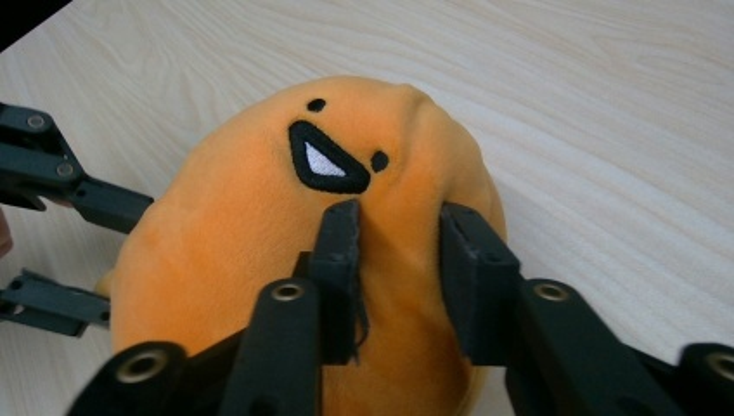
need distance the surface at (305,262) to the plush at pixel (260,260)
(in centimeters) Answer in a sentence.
The distance from the surface at (305,262) to the plush at pixel (260,260) is 1.6 centimeters.

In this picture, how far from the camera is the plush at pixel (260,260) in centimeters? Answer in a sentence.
The depth at the plush at pixel (260,260) is 9.3 centimeters.

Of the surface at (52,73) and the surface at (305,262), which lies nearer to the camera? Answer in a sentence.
In the comparison between the surface at (52,73) and the surface at (305,262), the closer to the camera is the surface at (305,262).

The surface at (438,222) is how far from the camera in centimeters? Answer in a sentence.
By my estimate, the surface at (438,222) is 9.6 centimeters from the camera.

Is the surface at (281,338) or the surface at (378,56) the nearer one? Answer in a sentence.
Measured from the camera, the closer of the surface at (281,338) and the surface at (378,56) is the surface at (281,338).

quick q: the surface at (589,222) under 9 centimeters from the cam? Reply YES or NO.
NO.

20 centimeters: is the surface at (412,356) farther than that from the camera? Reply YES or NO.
NO.

